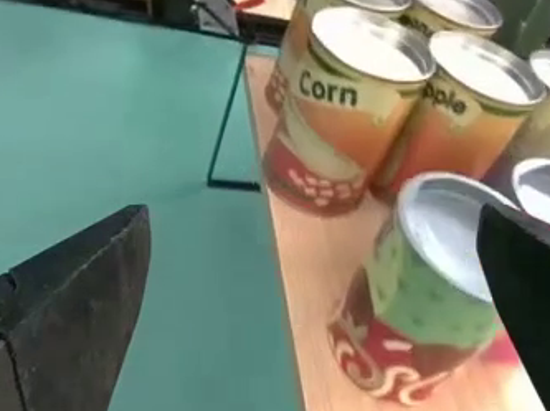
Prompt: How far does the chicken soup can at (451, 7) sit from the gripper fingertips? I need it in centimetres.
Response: Approximately 27.6 centimetres

